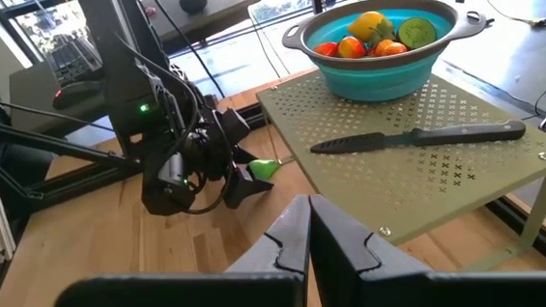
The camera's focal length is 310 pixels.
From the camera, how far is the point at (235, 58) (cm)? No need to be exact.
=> Maybe 319cm.
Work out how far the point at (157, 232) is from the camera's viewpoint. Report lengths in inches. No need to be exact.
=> Estimated at 21in.
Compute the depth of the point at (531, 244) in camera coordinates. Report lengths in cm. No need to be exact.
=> It's about 37cm away.
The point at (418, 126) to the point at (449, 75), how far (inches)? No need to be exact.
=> Roughly 85in.
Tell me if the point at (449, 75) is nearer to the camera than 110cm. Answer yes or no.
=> No.
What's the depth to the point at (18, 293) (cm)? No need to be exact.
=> Close to 49cm.
